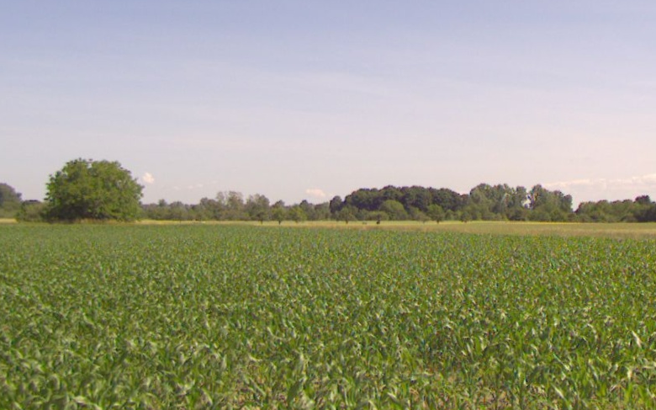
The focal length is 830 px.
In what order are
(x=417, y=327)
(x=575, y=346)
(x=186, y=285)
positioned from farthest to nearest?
(x=186, y=285) → (x=417, y=327) → (x=575, y=346)

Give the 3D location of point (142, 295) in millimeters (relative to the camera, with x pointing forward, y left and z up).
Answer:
(19178, 4223, -1978)

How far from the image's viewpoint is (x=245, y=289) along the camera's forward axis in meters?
21.0

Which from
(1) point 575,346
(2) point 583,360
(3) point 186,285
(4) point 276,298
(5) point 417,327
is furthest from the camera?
(3) point 186,285

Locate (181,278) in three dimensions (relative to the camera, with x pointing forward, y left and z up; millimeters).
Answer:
(23767, 4140, -1991)

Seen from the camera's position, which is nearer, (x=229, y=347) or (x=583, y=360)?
(x=583, y=360)

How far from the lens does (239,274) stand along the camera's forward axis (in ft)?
84.6

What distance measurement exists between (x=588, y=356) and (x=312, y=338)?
4862 mm

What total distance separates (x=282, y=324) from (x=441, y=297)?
487cm

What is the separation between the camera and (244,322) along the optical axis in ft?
46.8

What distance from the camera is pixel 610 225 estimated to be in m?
74.0

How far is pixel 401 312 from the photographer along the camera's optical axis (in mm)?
14381

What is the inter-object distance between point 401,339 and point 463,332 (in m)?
0.95

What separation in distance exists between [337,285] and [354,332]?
9655 mm

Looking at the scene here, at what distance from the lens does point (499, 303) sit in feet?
55.6

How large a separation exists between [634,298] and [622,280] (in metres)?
4.64

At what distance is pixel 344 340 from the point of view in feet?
40.8

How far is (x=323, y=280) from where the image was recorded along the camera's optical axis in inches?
893

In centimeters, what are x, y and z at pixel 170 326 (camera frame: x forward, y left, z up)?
(1296, 243, -180)

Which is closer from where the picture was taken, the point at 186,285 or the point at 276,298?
the point at 276,298

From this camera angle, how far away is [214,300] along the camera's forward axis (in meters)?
17.5

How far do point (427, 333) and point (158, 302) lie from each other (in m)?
7.60
